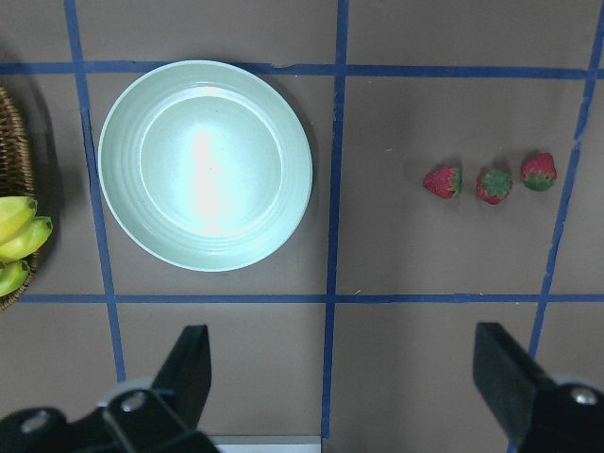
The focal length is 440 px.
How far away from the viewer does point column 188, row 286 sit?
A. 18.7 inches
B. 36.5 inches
A
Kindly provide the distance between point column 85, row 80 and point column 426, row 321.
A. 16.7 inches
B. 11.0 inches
A
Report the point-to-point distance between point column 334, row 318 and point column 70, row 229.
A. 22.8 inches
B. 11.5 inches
B
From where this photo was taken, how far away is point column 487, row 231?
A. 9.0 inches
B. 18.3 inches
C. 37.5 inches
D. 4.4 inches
B
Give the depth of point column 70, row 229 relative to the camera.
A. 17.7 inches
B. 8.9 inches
A
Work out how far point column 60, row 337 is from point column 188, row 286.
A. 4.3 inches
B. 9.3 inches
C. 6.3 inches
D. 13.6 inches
C
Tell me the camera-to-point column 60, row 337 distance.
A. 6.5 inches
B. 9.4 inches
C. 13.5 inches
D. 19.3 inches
D
